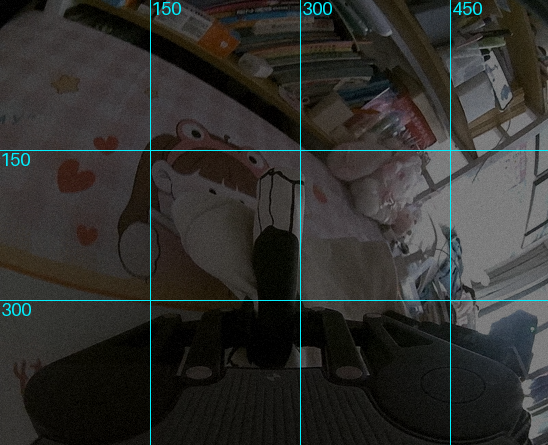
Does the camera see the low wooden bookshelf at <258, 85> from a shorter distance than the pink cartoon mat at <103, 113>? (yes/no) No
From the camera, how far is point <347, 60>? Approximately 396 mm.
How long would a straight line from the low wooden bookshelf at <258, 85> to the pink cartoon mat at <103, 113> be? About 266 mm, straight-line.
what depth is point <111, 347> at The camera is 61 mm from point <111, 347>.
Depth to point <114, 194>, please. Around 171 mm.
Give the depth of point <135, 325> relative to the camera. Somewhere near 144 mm.
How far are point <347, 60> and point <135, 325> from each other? Close to 527 mm.
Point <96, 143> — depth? Close to 172 mm.
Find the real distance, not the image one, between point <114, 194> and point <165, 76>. I'd say 212 mm.
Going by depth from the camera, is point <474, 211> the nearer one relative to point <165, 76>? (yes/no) No
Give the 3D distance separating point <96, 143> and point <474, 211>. Looks like 1809 mm.
